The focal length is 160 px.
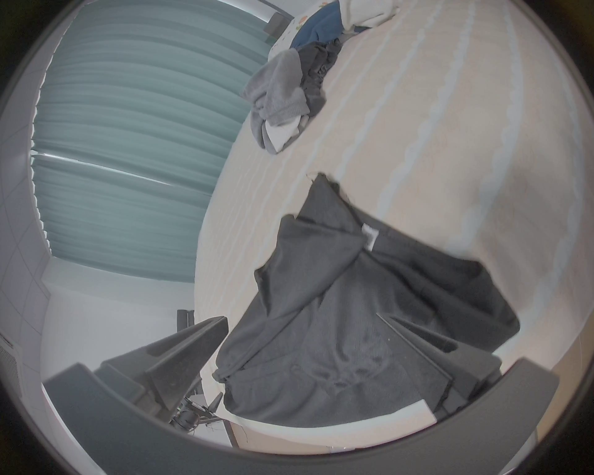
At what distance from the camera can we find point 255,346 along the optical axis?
10.20 inches

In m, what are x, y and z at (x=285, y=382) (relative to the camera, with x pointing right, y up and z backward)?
(-0.016, -0.212, -0.185)

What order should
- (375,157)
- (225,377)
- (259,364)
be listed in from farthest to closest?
(225,377) > (259,364) > (375,157)

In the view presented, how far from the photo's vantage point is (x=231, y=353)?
33.9 centimetres

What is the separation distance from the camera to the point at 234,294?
392mm

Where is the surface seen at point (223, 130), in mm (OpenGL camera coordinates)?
(-650, 952, -1200)

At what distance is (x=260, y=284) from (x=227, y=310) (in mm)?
253

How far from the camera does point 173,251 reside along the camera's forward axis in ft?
5.934

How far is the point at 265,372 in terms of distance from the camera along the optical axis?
223 mm

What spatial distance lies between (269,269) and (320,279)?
4.53 inches

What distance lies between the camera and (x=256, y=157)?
47.6 centimetres

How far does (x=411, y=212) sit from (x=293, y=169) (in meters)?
0.219

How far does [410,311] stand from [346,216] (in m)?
0.108

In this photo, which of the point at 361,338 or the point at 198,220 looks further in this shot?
the point at 198,220

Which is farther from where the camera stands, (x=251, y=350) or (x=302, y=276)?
(x=251, y=350)

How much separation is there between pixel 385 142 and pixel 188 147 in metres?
1.639

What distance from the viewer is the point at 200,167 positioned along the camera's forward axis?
4.379 feet

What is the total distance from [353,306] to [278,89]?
355mm

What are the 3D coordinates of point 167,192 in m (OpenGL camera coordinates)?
(-1.321, 0.459, -1.334)

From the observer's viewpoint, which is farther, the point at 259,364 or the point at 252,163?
the point at 252,163

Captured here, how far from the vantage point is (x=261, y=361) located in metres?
0.241

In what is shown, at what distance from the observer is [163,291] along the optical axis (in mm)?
1928

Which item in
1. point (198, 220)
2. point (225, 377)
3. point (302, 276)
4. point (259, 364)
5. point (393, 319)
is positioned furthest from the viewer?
point (198, 220)
